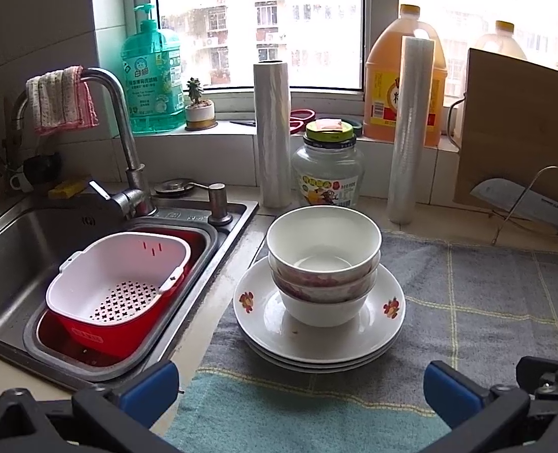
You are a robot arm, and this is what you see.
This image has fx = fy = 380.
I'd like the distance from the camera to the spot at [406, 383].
Depth: 33.8 centimeters.

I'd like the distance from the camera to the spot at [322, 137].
Depth: 55.1 centimeters.

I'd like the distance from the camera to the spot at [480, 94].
Depth: 49.9 centimeters.

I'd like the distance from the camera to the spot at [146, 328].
Depth: 43.2 centimeters.

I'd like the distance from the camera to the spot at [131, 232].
Depth: 64.7 centimeters.

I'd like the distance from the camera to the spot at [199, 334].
Depth: 41.2 centimeters.

